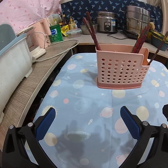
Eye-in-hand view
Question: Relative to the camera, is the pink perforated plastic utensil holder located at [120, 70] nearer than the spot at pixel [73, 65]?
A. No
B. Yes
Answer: B

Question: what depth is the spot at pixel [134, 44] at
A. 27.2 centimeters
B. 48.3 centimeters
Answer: B

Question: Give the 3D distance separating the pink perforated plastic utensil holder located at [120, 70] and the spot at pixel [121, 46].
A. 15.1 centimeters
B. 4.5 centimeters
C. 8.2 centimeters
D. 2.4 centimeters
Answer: C

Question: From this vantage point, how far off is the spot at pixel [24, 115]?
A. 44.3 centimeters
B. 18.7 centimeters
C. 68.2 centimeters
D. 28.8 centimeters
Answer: B

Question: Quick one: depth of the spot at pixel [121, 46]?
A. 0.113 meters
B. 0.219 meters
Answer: B

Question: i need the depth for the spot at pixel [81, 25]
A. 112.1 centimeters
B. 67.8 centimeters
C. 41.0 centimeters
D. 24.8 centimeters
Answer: B

